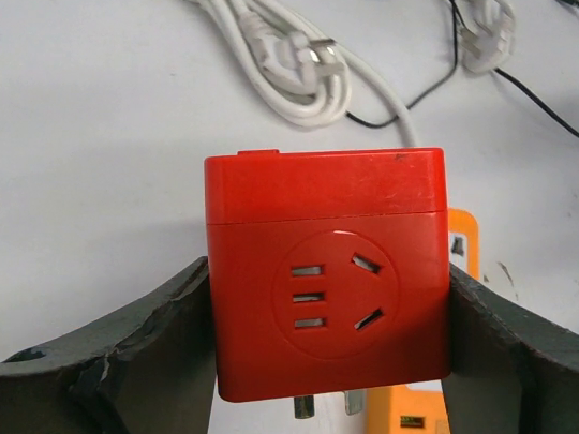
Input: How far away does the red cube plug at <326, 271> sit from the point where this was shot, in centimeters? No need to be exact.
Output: approx. 11 centimeters
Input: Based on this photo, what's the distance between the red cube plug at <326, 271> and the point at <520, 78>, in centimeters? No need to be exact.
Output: approx. 30 centimeters
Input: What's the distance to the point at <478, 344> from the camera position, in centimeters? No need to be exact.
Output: approx. 9 centimeters
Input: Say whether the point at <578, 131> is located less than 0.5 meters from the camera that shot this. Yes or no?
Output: yes
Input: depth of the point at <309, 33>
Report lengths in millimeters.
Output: approx. 274 millimeters
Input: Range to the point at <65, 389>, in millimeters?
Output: approx. 63 millimeters
